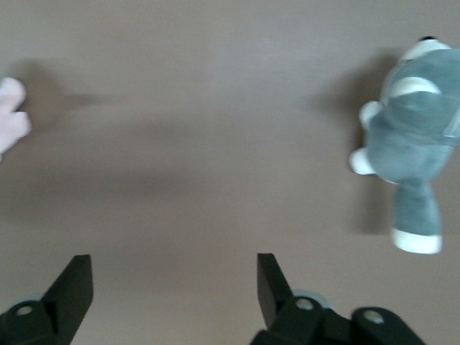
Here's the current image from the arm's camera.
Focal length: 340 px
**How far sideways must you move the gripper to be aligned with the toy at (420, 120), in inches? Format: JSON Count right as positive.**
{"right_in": 10.4}

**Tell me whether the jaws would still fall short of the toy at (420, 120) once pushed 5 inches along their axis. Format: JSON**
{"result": true}

